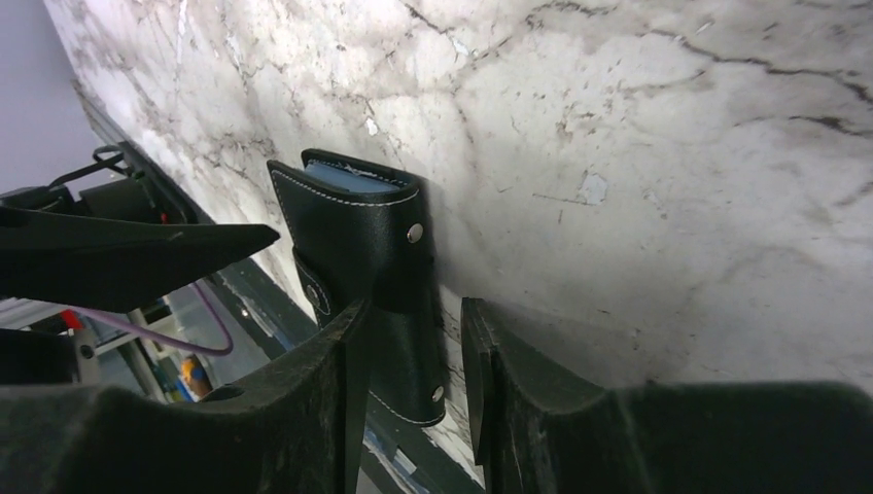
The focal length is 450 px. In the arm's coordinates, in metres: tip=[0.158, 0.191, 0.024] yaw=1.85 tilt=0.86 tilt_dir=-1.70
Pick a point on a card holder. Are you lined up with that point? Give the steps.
Card holder: at (358, 231)
Where the gripper would land if it went straight down: (434, 296)
Offset right in the picture ≈ -0.019 m
Offset up in the picture ≈ 0.023 m
Picture right, in the arm's axes = (cos(yaw), sin(yaw)) = (cos(1.85), sin(1.85)) = (-0.276, 0.961)
Picture up, in the arm's axes = (-sin(yaw), cos(yaw)) = (-0.961, -0.276)
Move = offset right × picture right + offset up × picture up = -0.019 × (-0.276, 0.961) + 0.023 × (-0.961, -0.276) = (-0.017, -0.025) m
New position = tip + move = (0.158, 0.191) + (-0.017, -0.025) = (0.141, 0.166) m
Length of the move = √((-0.017)² + (-0.025)²) = 0.030 m
Lined up (within 0.02 m)? 0.030 ≥ 0.02, so no
